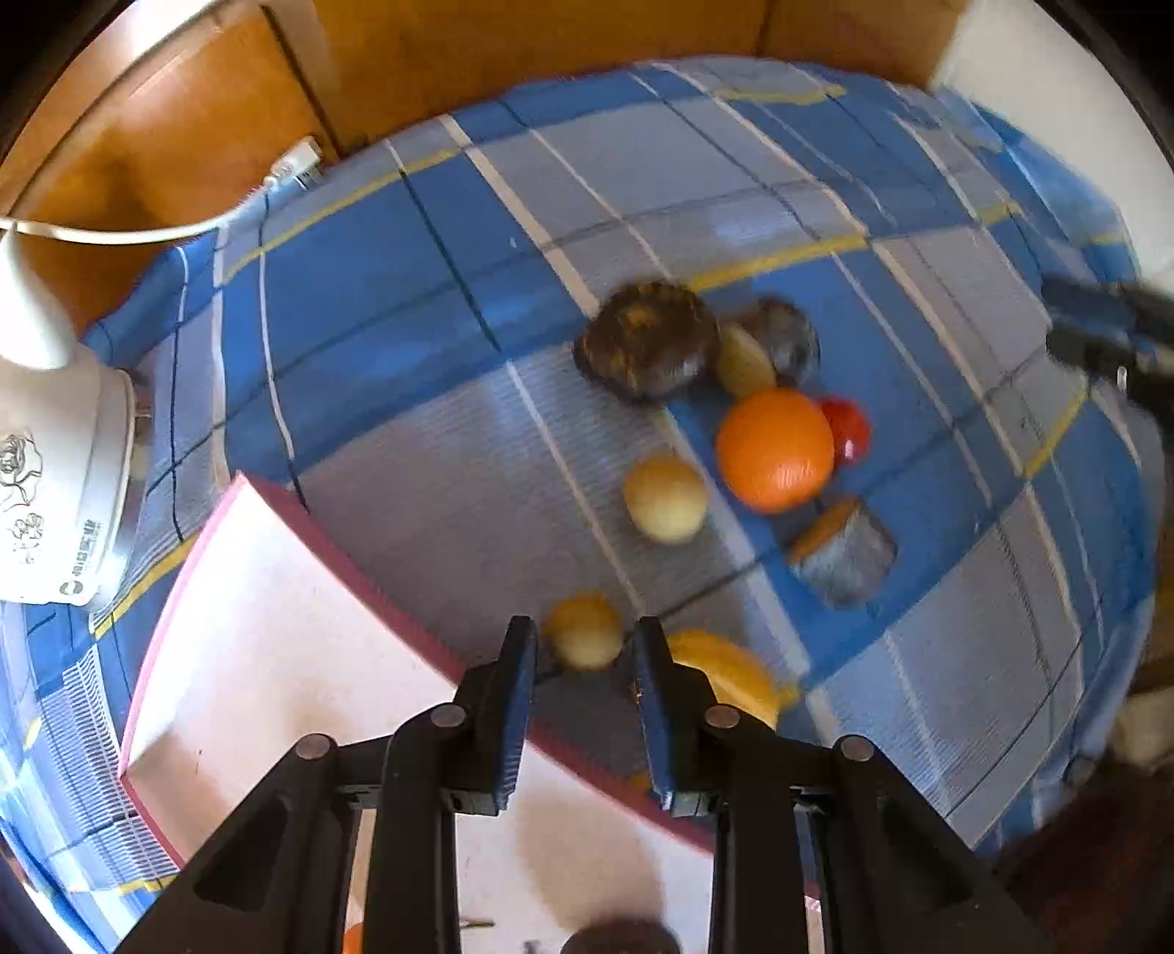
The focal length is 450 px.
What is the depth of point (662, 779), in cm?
6.4
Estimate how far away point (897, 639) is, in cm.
14.2
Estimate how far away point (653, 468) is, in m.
0.137
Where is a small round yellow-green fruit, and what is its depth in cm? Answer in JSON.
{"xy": [666, 501], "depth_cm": 13.4}
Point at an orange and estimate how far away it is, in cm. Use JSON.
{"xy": [776, 448], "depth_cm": 12.5}
